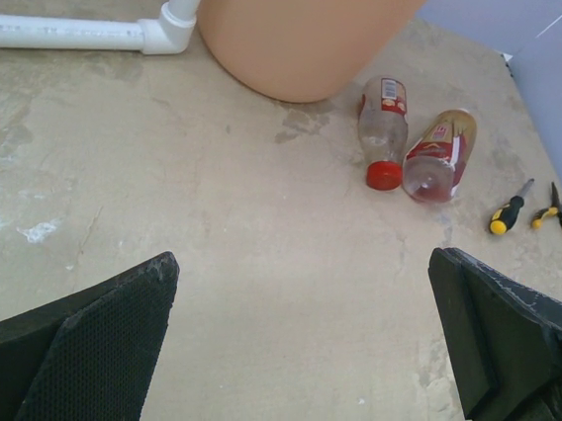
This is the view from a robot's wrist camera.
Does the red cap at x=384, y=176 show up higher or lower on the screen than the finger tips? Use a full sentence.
In the photo, the red cap at x=384, y=176 appears higher than the finger tips.
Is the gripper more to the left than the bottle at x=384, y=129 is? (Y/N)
Y
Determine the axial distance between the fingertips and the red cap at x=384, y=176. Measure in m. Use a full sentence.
The approach-axis offset between the TCP and the red cap at x=384, y=176 is 0.25 metres.
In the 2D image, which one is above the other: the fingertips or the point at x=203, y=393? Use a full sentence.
The fingertips appear above the point at x=203, y=393 in the 2D image.
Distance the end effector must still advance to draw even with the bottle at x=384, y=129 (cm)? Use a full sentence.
In the gripper's forward direction, the gap from the tips to the bottle at x=384, y=129 measures 31 centimetres.
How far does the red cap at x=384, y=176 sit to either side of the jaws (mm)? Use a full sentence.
To be in line with the red cap at x=384, y=176, the fingertips should slide 66 millimetres right.
